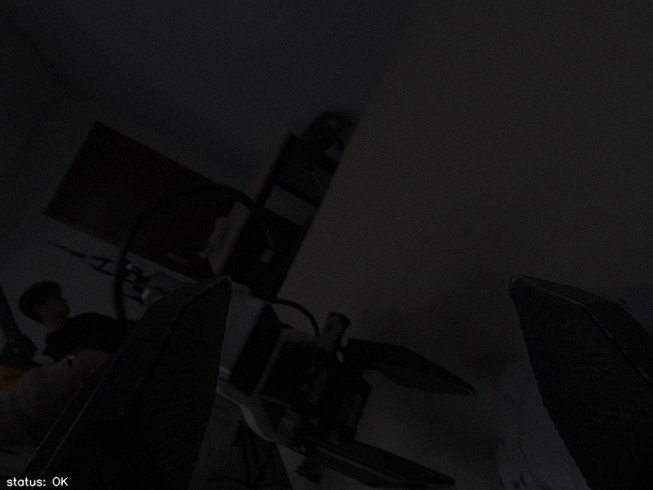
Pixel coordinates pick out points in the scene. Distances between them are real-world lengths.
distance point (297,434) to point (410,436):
7.6 cm.
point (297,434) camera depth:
19.9 cm.
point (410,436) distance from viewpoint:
23.7 cm.
